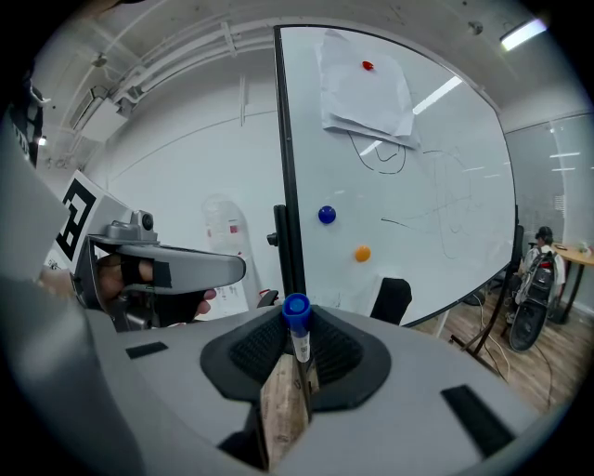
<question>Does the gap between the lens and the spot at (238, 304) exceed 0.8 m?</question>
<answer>yep</answer>
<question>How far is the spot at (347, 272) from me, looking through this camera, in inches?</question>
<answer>About 9.8 in from the camera.</answer>
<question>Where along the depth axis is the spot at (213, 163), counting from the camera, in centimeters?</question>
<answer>Approximately 114.2 cm.</answer>
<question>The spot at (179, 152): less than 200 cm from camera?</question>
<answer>yep</answer>
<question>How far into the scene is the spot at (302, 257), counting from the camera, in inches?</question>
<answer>It's about 9.6 in away.</answer>
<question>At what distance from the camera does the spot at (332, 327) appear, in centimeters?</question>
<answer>It's roughly 7.3 cm from the lens.</answer>
